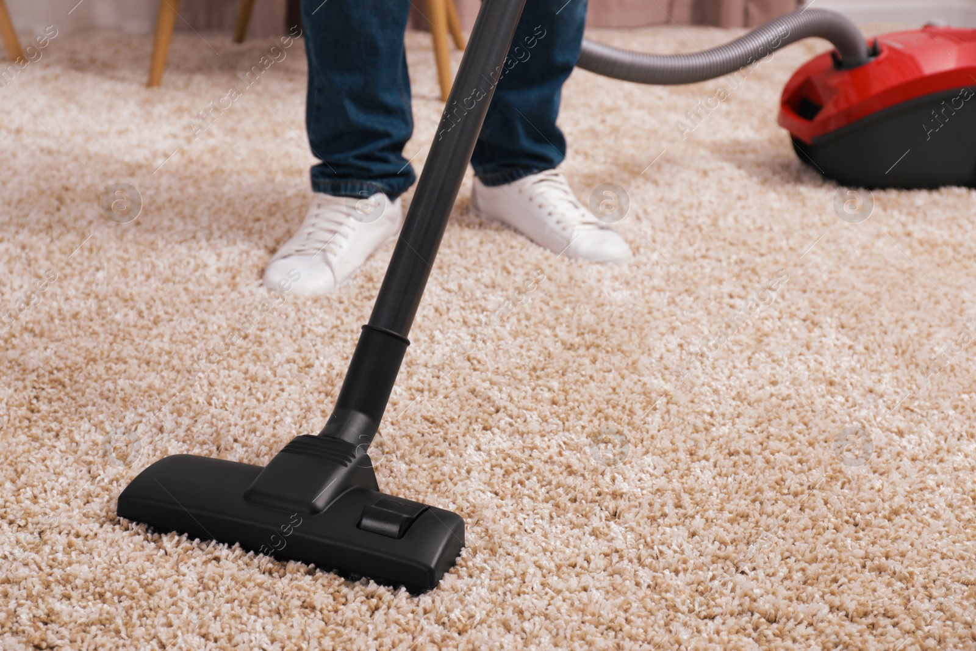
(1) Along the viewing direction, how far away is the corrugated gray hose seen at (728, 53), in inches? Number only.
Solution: 51.2
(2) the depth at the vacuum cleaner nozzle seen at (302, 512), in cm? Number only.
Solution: 70.2
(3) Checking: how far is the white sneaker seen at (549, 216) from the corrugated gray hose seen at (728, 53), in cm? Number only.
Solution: 38.9
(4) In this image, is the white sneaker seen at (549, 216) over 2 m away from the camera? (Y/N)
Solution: N
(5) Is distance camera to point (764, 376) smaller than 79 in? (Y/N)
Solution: Y
